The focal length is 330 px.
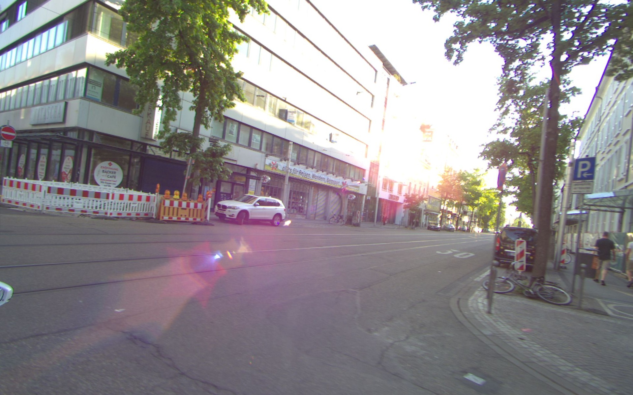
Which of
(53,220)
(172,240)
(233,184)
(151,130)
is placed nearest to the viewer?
(172,240)

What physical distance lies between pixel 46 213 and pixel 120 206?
2.90m

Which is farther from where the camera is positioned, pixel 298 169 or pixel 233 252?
pixel 298 169

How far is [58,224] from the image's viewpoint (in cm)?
975

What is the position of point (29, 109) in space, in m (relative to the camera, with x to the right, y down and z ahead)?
(-17.44, -5.67, 19.70)

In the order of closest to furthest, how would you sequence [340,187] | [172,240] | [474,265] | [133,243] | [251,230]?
[133,243], [172,240], [474,265], [251,230], [340,187]

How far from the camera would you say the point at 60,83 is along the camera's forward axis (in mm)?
18533

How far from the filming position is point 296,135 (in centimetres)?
2934

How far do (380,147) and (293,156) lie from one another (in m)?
20.0

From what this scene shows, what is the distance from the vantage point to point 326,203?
3603 centimetres

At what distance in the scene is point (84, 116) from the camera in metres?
15.9

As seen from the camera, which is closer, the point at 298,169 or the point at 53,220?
the point at 53,220

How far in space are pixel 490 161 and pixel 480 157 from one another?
10.3ft

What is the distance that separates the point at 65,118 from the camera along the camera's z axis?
54.0ft

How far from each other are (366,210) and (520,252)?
3542 cm

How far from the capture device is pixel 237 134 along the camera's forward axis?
2402 cm

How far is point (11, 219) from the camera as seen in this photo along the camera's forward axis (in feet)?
32.2

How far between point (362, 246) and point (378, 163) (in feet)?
107

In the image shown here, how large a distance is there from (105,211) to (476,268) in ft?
52.8

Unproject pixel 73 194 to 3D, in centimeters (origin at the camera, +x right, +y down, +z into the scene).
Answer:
(-936, -43, 1247)

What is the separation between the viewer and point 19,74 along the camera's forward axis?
21268 mm

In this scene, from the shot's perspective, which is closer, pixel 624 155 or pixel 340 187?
pixel 624 155

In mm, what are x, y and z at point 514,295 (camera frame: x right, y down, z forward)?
(4649, 2043, 7708)
